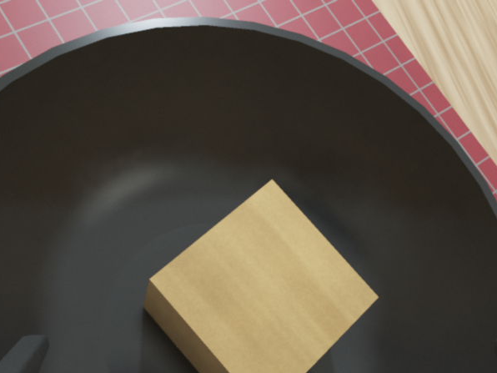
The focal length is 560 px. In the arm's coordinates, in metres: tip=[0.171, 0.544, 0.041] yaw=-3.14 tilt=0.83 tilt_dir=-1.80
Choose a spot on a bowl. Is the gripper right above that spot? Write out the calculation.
Bowl: at (162, 168)
Where the gripper would land if it went straight down: (256, 348)
Error right in the image ~ -0.026 m
Error up in the image ~ 0.063 m
Image right, in the arm's axes = (cos(yaw), sin(yaw)) = (cos(-3.14), sin(-3.14)) = (-1.000, -0.002)
Image up, in the arm's axes = (-sin(yaw), cos(yaw)) = (0.002, -1.000)
Move = error right * image right + error up * image up = -0.026 * (-1.000, -0.002) + 0.063 * (0.002, -1.000) = (0.026, -0.063) m
Goal = tip + move = (0.171, 0.544) + (0.026, -0.063) = (0.197, 0.481) m
Distance to move = sqrt(0.026**2 + (-0.063)**2) = 0.068 m
Lined up (within 0.02 m)? 0.068 >= 0.02, so no
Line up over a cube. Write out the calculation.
Cube: at (258, 299)
Where the gripper would land if it went straight down: (256, 348)
Error right in the image ~ 0.000 m
Error up in the image ~ 0.013 m
Image right, in the arm's axes = (cos(yaw), sin(yaw)) = (cos(-3.14), sin(-3.14)) = (-1.000, -0.002)
Image up, in the arm's axes = (-sin(yaw), cos(yaw)) = (0.002, -1.000)
Move = error right * image right + error up * image up = 0.000 * (-1.000, -0.002) + 0.013 * (0.002, -1.000) = (0.000, -0.013) m
Goal = tip + move = (0.171, 0.544) + (0.000, -0.013) = (0.171, 0.531) m
Distance to move = sqrt(0.000**2 + (-0.013)**2) = 0.013 m
Lined up to begin with (within 0.02 m)? 0.013 < 0.02, so yes
